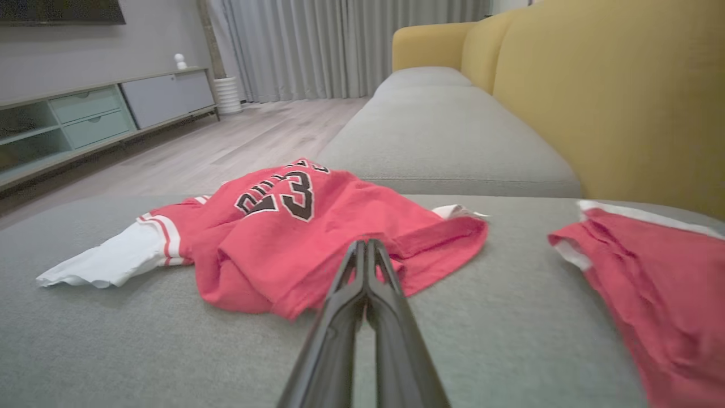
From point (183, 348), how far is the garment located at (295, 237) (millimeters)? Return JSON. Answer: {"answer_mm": 119}
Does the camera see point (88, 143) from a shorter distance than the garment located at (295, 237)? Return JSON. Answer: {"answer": false}
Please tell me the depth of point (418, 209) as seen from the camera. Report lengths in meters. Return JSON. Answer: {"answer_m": 0.306}
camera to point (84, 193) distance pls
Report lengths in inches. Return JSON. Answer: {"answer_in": 58.2}
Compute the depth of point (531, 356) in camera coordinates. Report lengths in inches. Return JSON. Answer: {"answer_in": 6.8}
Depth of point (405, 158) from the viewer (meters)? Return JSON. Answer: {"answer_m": 0.561}
